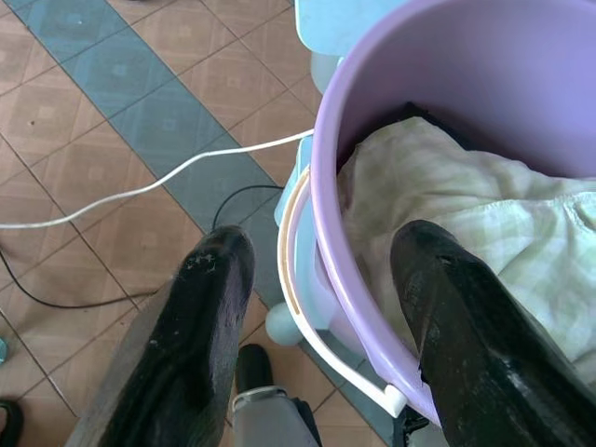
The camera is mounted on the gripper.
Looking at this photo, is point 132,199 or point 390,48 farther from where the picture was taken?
Comparing point 390,48 and point 132,199, the more distant object is point 132,199.
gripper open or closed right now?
It's open, with a clear gap between the fingers.
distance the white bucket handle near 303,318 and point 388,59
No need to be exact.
Point 388,59 lies at a distance from the white bucket handle near 303,318 of about 20 cm.
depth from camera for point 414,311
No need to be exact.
From the lens, point 414,311 is about 9 cm away.
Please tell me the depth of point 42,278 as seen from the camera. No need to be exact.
The estimated depth of point 42,278 from the camera is 75 cm.
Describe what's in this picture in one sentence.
Two black gripper fingers are at the rim of a purple bucket with a pale checked cloth inside, above a brown and blue-grey tiled floor with cables on it.
